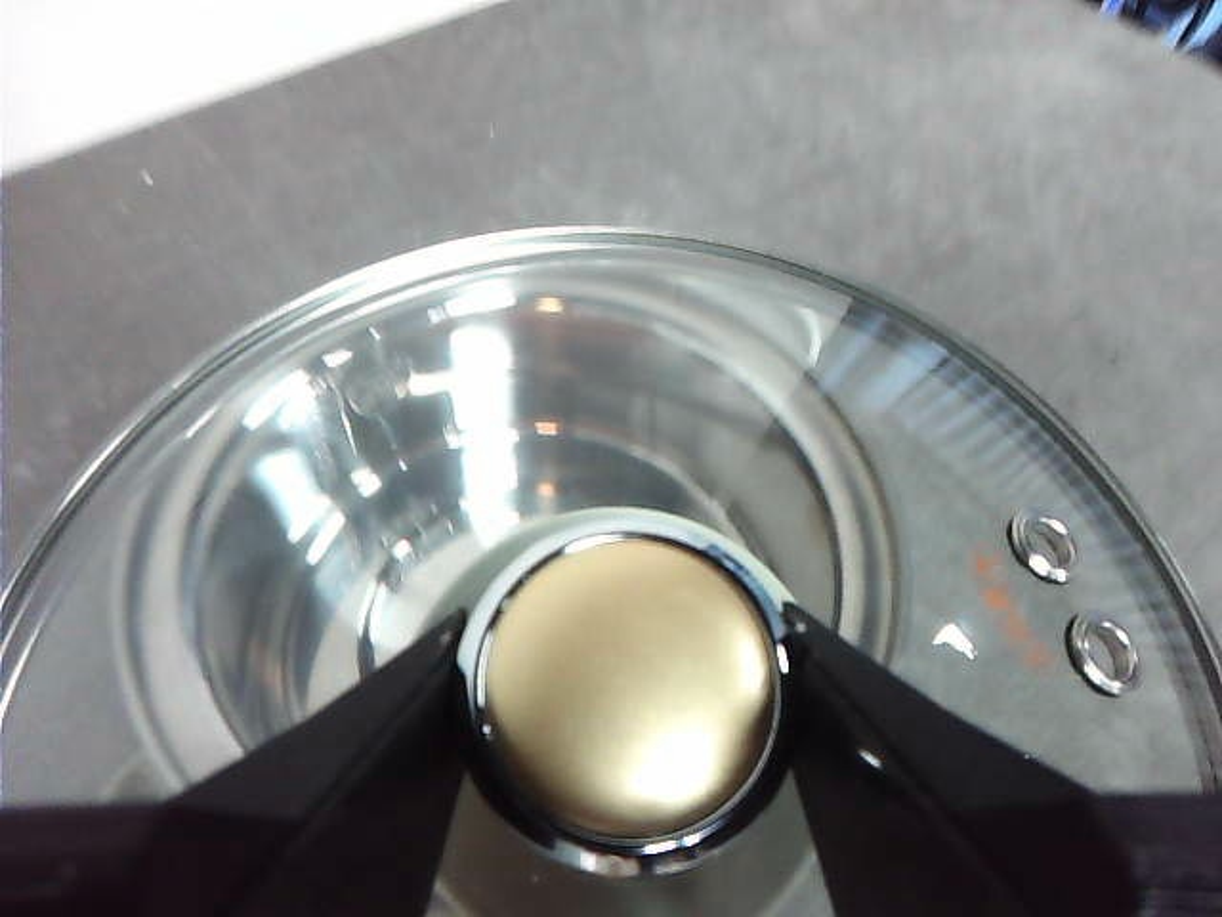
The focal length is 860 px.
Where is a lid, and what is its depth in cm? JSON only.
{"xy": [371, 457], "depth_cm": 20.8}
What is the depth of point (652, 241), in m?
0.207
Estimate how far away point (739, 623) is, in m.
0.109
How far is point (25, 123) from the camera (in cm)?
52.6
